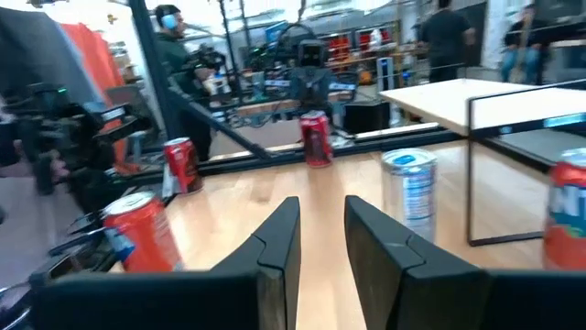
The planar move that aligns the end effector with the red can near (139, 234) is 181 mm to the left and 132 mm down.
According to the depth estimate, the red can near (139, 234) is 330 mm from the camera.
